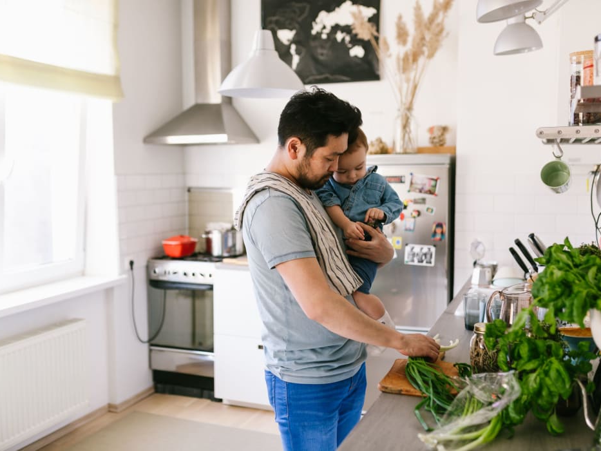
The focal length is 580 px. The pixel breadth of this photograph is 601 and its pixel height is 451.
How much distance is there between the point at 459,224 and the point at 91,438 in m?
2.67

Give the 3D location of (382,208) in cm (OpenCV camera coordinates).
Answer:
(33, -7, 231)

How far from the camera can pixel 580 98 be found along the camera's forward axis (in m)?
1.53

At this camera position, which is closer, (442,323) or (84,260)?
(442,323)

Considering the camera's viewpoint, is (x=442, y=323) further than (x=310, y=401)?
Yes

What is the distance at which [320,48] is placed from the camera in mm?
4295

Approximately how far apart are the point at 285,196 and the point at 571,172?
8.29 ft

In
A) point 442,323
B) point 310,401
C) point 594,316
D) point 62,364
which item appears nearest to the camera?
point 594,316

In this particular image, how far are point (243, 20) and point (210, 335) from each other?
2436mm

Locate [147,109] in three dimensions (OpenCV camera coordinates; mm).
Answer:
(-1129, -856, 4250)

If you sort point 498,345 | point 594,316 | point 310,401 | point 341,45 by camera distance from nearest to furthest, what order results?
point 594,316, point 498,345, point 310,401, point 341,45

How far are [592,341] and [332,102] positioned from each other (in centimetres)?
105

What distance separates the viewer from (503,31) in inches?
106

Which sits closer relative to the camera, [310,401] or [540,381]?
[540,381]

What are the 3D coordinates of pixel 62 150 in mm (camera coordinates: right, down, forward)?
(-1568, -495, 3802)

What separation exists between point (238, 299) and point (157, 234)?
2.89 feet

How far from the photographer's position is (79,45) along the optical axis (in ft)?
11.5

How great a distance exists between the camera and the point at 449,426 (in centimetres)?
126

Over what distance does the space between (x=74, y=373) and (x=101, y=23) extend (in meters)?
2.20

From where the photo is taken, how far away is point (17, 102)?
3389 mm

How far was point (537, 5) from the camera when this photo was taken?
2.07 meters

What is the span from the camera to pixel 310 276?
1.59m

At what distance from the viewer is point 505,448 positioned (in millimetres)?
1232
